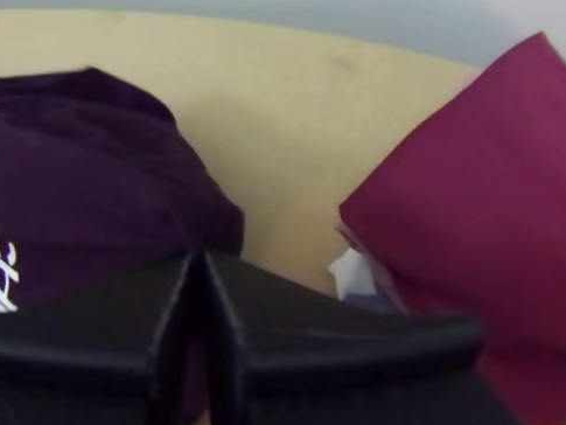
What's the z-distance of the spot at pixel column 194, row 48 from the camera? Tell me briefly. Roughly 0.427 m.
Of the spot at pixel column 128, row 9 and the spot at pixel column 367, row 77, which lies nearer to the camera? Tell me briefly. That would be the spot at pixel column 367, row 77.
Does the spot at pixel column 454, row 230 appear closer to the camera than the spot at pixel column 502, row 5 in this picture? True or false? true
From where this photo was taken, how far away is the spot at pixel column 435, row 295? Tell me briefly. I'd say 0.186 m.
